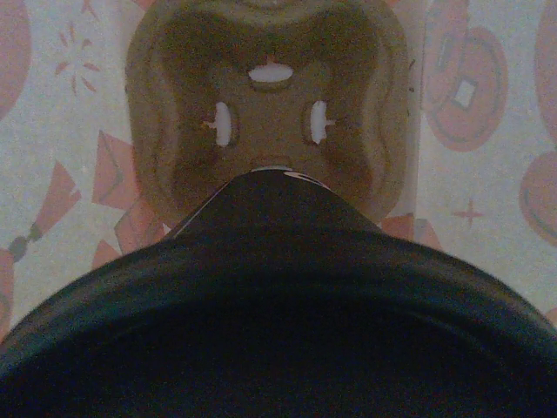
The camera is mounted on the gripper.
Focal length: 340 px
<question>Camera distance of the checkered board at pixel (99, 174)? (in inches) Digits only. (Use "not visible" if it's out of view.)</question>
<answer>not visible</answer>
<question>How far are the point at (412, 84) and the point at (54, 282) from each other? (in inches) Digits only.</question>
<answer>8.5</answer>
